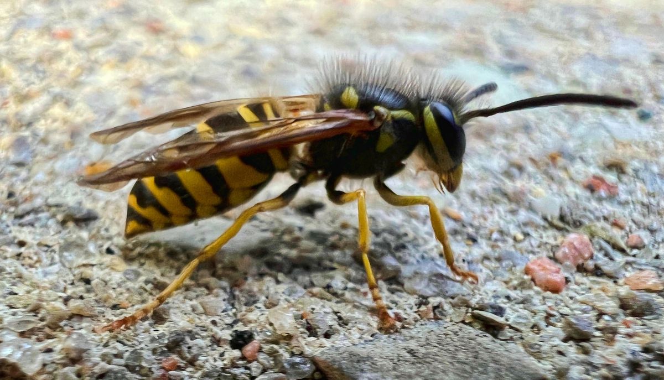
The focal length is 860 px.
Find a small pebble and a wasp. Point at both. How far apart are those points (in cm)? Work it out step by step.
Small pebble: at (545, 274), depth ≈ 3.3 cm
Wasp: at (306, 151), depth ≈ 3.6 cm
Offset in the image plane ≈ 1.0 cm
Depth offset = 3.6 - 3.3 = 0.3 cm
Total distance = sqrt(offset in the image plane^2 + depth offset^2) = sqrt(1.0^2 + 0.3^2) = 1.0 cm
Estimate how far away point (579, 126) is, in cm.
4.1
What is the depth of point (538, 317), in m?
0.03
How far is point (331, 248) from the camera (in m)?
0.04
